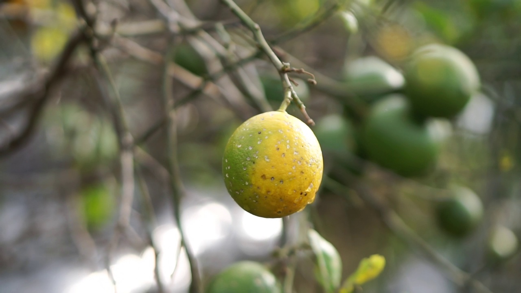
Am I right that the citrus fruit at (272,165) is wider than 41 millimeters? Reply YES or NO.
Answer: YES
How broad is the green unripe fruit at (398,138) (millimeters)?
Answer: Roughly 59 millimeters.
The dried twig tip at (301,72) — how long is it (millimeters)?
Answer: It's about 19 millimeters long.
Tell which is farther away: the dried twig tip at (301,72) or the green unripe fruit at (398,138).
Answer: I think the green unripe fruit.
